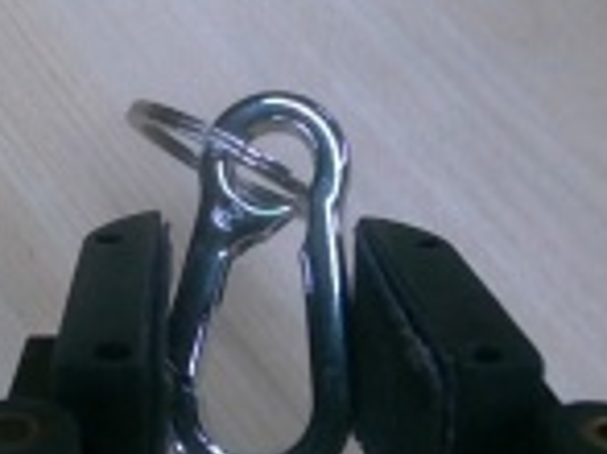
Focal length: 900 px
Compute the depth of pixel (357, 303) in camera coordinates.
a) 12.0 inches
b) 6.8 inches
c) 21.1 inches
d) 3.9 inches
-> d
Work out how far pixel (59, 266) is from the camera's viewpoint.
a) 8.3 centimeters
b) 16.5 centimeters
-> b
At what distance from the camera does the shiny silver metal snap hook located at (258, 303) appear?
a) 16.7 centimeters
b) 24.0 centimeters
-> a
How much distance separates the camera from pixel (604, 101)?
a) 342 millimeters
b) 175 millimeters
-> b
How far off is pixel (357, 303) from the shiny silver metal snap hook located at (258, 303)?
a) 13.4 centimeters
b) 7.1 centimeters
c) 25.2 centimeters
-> b
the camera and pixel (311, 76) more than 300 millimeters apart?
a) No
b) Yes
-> a
